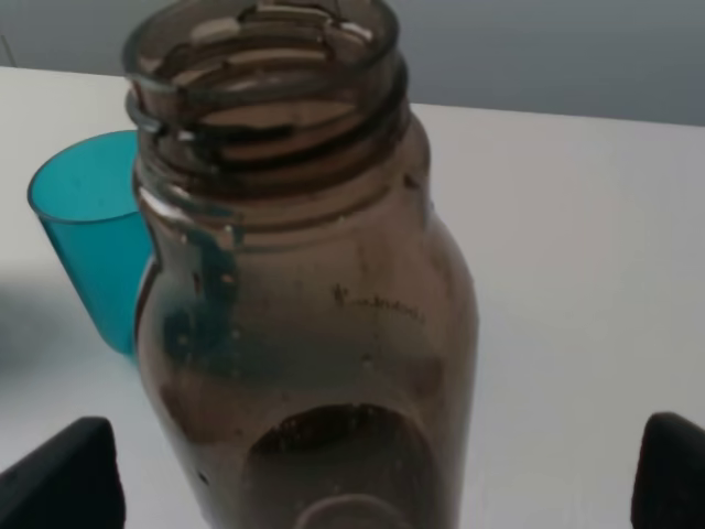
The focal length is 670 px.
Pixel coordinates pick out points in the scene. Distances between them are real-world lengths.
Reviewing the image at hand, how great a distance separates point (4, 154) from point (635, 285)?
1.347 ft

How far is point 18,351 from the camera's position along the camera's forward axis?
0.343m

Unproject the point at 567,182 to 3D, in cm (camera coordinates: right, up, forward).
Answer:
(12.8, 5.0, 40.5)

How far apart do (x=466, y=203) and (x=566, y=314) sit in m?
0.098

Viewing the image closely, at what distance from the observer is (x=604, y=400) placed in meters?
0.297

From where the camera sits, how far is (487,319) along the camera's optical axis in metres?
0.334

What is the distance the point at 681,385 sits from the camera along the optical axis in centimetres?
30.1

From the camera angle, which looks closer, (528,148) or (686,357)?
(686,357)

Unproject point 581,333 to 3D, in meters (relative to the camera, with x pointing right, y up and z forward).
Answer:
(0.109, -0.032, 0.324)

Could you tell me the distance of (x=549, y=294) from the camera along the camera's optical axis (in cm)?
34.3

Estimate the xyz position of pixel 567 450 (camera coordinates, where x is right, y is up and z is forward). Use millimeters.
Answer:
(89, -77, 282)

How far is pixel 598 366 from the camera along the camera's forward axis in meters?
0.310

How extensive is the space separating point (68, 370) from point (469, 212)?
0.760ft

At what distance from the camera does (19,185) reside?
0.440 metres

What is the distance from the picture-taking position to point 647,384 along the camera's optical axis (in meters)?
0.302

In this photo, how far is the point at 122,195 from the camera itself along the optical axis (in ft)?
1.004

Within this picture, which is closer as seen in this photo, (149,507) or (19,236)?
(149,507)

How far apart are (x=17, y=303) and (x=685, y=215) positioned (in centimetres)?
37.2

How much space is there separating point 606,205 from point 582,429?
6.01 inches

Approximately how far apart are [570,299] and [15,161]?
1.211ft

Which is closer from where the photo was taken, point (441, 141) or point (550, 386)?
point (550, 386)
